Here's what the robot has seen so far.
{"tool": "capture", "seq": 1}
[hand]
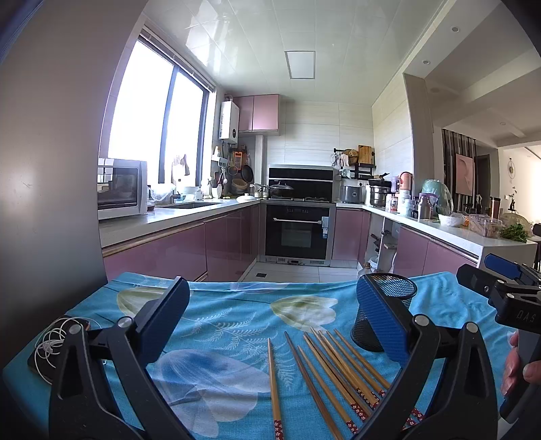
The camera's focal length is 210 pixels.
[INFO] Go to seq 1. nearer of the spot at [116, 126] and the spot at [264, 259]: The spot at [116, 126].
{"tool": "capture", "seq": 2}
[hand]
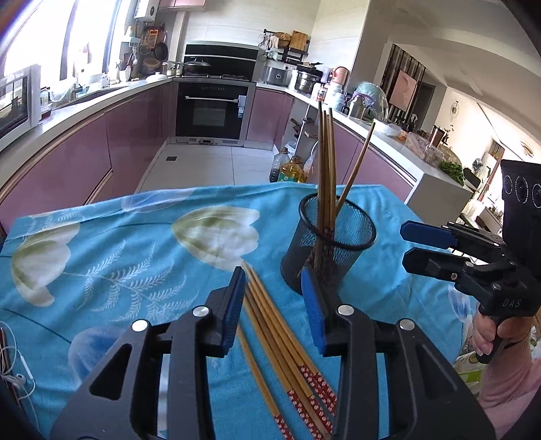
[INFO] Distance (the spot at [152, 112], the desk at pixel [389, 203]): 183.5 cm.
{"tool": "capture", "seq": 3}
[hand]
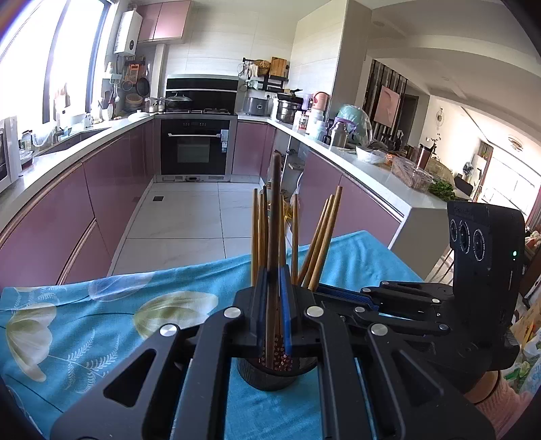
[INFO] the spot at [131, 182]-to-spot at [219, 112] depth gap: 60.9 cm.
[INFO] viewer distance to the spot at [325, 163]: 109.6 cm.
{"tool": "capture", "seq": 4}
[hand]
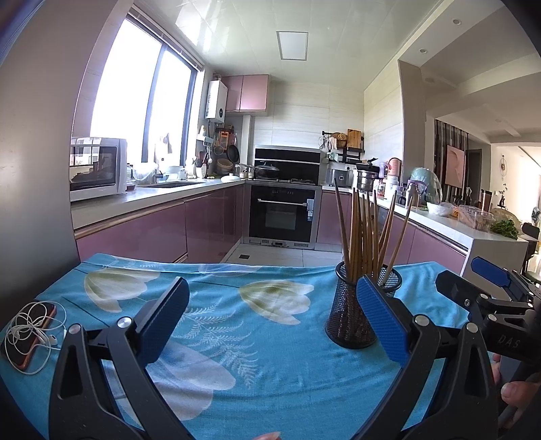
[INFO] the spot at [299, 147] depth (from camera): 287.2 cm.
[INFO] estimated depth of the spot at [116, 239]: 58.9 cm.
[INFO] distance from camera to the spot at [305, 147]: 286.2 cm.
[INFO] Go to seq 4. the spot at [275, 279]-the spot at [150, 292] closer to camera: The spot at [150, 292].
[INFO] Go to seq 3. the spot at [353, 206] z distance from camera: 87.9 cm.
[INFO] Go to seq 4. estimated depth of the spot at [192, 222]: 122.8 cm.
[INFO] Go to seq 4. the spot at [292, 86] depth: 266.6 cm.
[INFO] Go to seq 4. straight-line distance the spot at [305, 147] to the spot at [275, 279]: 276.3 cm.
